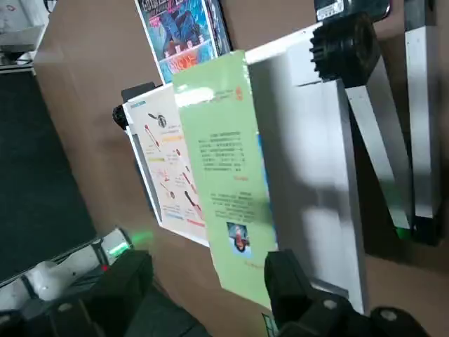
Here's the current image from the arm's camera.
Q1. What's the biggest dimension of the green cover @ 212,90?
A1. Approximately 23.5 centimeters

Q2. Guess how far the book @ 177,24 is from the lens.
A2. Approximately 46.5 centimeters

